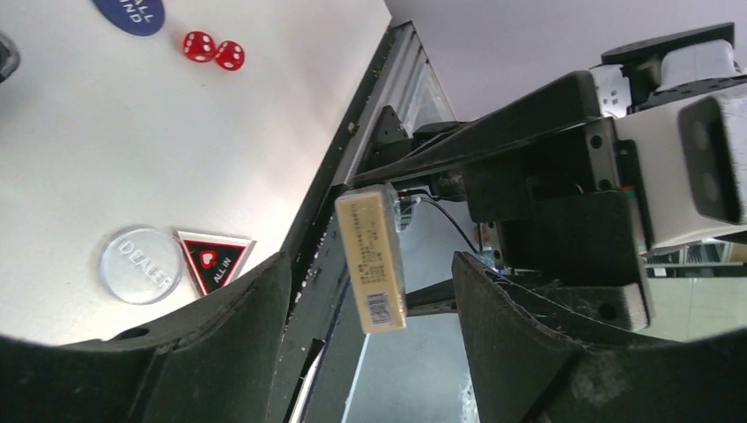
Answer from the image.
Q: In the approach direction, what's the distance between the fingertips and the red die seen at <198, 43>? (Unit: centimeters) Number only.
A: 20.1
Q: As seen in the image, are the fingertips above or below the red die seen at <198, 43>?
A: below
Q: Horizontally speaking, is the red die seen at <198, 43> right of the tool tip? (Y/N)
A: N
